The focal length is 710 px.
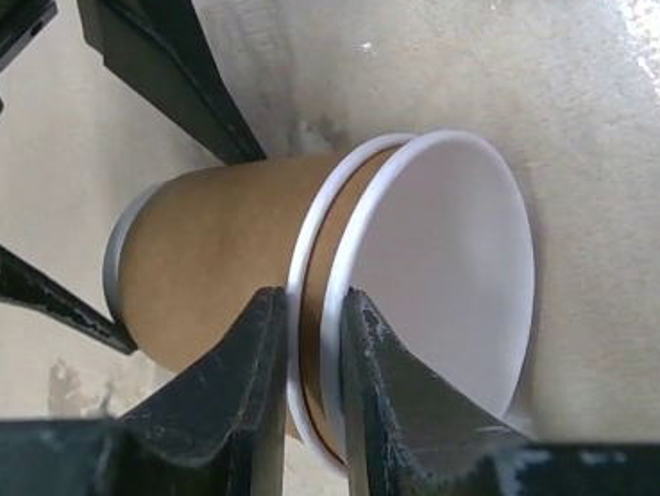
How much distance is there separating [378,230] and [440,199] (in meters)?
0.025

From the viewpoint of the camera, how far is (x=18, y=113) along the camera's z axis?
0.340 m

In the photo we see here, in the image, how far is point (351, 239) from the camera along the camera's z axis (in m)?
0.141

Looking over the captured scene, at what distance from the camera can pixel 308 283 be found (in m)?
0.146

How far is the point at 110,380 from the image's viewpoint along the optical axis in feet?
0.984

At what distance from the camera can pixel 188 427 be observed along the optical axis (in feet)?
0.255

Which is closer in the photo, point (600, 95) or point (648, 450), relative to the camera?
point (648, 450)

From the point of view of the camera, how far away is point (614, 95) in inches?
7.82

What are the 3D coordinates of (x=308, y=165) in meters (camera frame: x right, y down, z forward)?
(-0.005, -0.020, 0.169)

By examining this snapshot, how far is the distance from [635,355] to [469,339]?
47 mm

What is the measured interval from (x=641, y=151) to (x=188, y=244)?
4.98 inches

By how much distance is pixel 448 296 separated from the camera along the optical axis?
7.26 inches

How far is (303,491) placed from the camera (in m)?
0.248

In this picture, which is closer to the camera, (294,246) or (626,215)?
(294,246)

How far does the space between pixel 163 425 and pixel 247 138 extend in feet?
0.493

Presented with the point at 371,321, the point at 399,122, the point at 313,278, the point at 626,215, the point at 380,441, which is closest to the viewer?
the point at 380,441

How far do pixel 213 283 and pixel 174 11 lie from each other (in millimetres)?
74

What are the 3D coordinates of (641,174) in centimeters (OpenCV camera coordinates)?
(8.6, -2.0, 19.4)

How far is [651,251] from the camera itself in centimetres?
19.3

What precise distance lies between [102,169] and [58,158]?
31 millimetres

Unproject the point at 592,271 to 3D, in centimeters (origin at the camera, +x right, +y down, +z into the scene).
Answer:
(7.5, 0.7, 20.0)

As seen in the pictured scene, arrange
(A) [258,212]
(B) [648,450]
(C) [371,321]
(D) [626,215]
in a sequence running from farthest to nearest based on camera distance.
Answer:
1. (D) [626,215]
2. (A) [258,212]
3. (C) [371,321]
4. (B) [648,450]

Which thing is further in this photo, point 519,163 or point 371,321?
point 519,163
